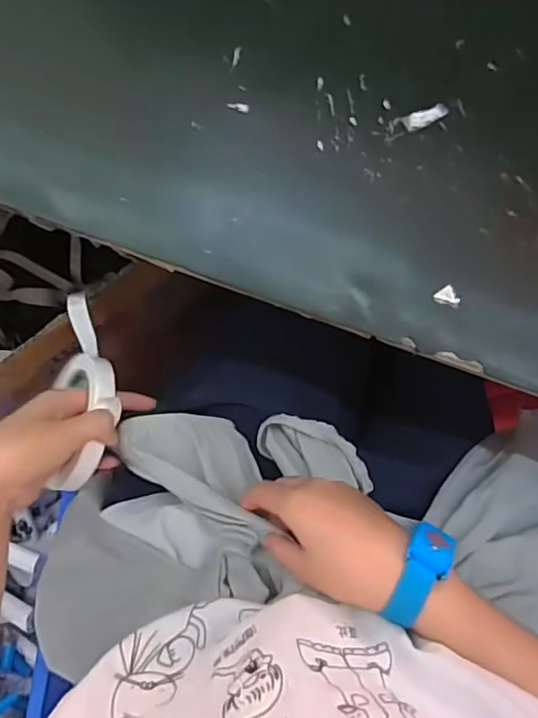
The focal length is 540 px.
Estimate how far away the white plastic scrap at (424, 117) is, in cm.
34.3
